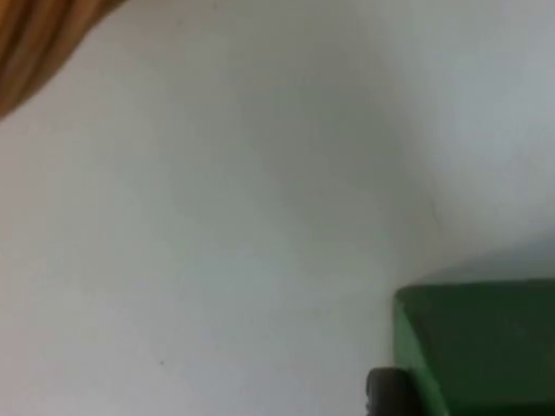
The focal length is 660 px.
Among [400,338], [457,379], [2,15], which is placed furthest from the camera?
[400,338]

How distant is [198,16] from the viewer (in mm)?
124

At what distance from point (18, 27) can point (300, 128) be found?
0.070 meters

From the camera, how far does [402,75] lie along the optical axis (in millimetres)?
124

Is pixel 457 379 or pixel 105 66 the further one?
pixel 105 66

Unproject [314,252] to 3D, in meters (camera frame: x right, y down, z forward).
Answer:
(0.007, 0.009, 0.131)

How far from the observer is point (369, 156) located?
0.127m

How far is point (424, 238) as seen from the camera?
0.425ft

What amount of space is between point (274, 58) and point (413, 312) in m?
0.053

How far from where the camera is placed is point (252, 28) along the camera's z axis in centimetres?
12.4

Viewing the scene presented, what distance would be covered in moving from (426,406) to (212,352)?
53mm

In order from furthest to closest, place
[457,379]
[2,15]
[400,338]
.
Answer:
[400,338] > [457,379] > [2,15]

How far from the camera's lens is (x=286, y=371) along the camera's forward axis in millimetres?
136

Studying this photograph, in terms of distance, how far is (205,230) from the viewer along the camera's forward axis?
0.132 meters

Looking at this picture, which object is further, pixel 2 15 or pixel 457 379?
pixel 457 379

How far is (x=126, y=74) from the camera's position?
0.127 meters

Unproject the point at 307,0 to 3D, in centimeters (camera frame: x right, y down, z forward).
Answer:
(0.5, -3.8, 12.2)

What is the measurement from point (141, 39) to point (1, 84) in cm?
6.4

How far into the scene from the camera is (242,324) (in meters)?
0.135

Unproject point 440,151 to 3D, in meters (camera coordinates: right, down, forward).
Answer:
(0.031, -0.011, 0.126)

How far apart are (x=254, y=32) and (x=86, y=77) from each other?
0.033 metres

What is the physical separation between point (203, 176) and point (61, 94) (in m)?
0.031

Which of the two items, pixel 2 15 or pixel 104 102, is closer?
pixel 2 15
